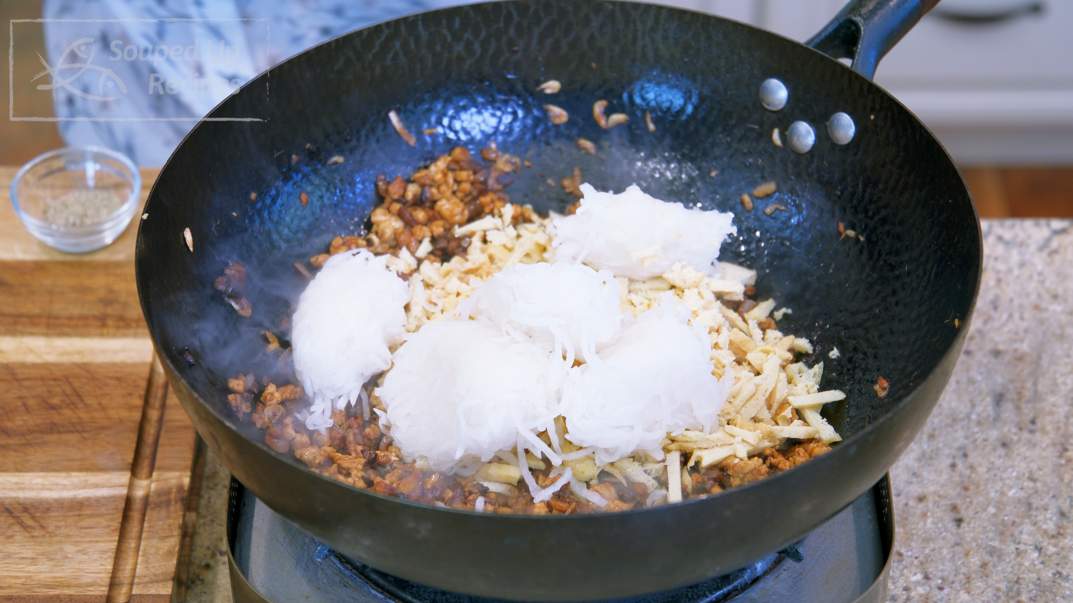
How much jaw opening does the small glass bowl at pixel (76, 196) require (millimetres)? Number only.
66

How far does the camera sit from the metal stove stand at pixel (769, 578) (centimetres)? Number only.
50.9

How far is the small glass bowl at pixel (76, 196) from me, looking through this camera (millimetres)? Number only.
658

